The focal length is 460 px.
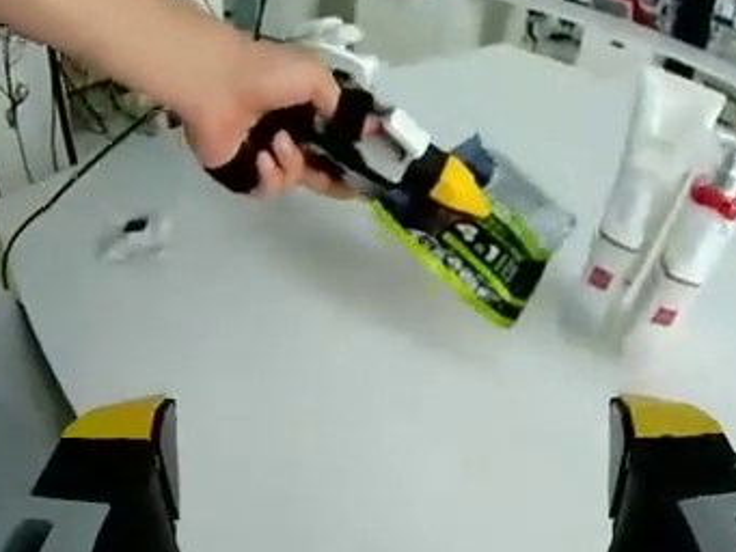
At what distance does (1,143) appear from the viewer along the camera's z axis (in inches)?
49.15

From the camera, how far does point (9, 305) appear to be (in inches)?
10.55

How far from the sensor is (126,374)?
0.249 m

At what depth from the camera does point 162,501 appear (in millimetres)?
78

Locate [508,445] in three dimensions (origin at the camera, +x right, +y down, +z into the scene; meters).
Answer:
(0.078, 0.099, 0.241)

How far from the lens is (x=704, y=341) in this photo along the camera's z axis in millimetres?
304

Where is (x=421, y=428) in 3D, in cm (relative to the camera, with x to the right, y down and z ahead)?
(2.9, 8.7, 24.9)

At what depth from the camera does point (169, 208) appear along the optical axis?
14.86 inches

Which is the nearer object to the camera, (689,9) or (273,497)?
(273,497)

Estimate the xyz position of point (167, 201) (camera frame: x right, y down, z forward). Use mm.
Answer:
(-184, -63, 385)

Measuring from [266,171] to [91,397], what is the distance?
18.0 cm

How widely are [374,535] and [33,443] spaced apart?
19.5cm

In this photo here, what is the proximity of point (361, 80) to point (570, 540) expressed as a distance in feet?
1.029

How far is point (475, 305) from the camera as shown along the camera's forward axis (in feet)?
0.968

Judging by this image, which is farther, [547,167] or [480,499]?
[547,167]

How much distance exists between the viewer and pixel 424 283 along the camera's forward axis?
33.9cm

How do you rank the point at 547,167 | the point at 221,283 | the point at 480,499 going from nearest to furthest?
the point at 480,499 < the point at 221,283 < the point at 547,167

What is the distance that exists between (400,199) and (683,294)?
197mm

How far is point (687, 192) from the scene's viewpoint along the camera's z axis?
9.29 inches

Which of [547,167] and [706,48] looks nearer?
[547,167]

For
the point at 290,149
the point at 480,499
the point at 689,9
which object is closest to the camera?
the point at 480,499

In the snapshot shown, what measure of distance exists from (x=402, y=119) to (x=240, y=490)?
23.4 centimetres

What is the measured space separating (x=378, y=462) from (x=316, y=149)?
0.198m
